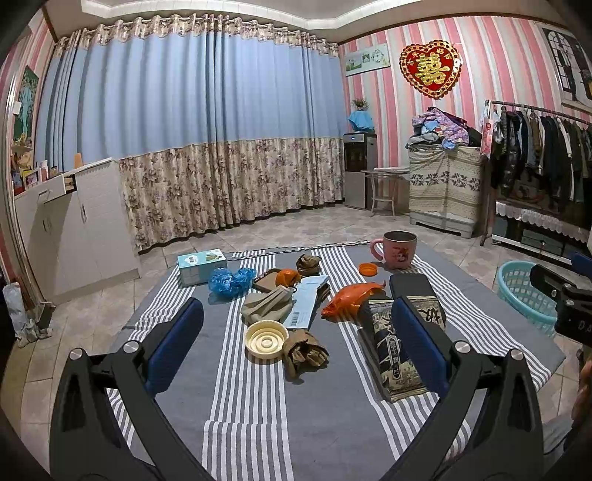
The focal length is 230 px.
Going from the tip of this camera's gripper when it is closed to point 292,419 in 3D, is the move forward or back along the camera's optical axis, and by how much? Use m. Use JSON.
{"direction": "forward", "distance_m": 0.052}

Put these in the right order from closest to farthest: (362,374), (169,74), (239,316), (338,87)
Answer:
(362,374)
(239,316)
(169,74)
(338,87)

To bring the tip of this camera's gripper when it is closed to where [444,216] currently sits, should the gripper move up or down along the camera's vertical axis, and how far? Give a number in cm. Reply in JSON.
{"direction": "up", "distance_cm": 21.7}

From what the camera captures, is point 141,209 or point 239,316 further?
point 141,209

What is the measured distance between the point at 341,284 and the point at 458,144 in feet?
6.587

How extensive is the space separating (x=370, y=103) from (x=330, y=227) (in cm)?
191.0

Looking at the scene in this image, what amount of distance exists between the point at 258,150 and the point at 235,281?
7.637 ft

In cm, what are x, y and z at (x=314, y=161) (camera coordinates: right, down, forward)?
(24.0, -97.0, 288.1)

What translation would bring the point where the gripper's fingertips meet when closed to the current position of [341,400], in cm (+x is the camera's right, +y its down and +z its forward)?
(5.0, 14.8, 7.0)

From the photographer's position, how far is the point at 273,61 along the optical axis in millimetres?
2210

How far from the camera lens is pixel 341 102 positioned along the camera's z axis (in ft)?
9.526

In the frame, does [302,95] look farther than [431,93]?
Yes

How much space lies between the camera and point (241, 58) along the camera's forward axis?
6.497 ft

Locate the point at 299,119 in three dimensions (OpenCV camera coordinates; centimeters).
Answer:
(4.0, -145.6, 262.4)

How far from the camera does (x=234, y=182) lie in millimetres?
2390

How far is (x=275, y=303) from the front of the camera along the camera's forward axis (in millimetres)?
348

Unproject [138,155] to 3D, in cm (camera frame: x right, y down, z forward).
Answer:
(-149.0, -75.2, 169.5)

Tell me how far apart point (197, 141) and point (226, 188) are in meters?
0.606

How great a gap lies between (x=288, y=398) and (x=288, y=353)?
0.056 meters

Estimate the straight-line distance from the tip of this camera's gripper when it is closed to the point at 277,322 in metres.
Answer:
0.234

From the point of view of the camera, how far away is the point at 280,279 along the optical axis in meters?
0.398

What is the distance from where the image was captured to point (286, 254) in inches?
22.86

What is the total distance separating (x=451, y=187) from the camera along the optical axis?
1.752 m

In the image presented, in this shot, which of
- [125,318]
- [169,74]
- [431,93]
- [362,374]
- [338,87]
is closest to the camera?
[362,374]

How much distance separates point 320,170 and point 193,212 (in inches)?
67.05

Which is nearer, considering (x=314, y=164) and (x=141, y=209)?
(x=141, y=209)

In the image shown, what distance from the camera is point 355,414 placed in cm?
18.0
